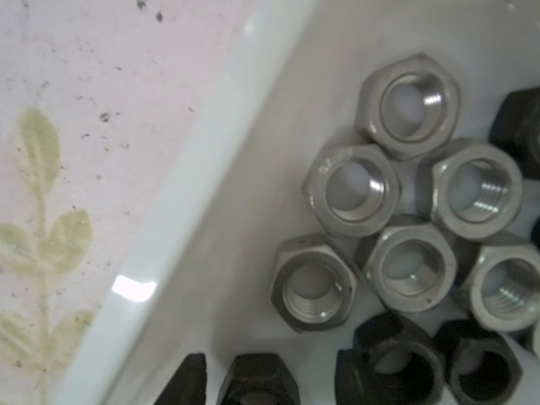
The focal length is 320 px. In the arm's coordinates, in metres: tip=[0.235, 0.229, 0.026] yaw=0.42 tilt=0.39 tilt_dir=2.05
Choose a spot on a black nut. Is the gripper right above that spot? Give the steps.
Black nut: pixel (258, 402)
Spot straight below the gripper: (269, 367)
Error right in the picture ≈ -0.003 m
Error up in the picture ≈ -0.015 m
Picture right, in the arm's axes = (cos(yaw), sin(yaw)) = (cos(0.42), sin(0.42)) = (0.913, 0.408)
Picture up, in the arm's axes = (-sin(yaw), cos(yaw)) = (-0.408, 0.913)
Move = error right × picture right + error up × picture up = -0.003 × (0.913, 0.408) + (-0.015) × (-0.408, 0.913) = (0.003, -0.015) m
Goal = tip + move = (0.235, 0.229) + (0.003, -0.015) = (0.238, 0.214) m
Distance to move = √(0.003² + (-0.015)²) = 0.015 m
Lined up (within 0.02 m)? 0.015 < 0.02, so yes
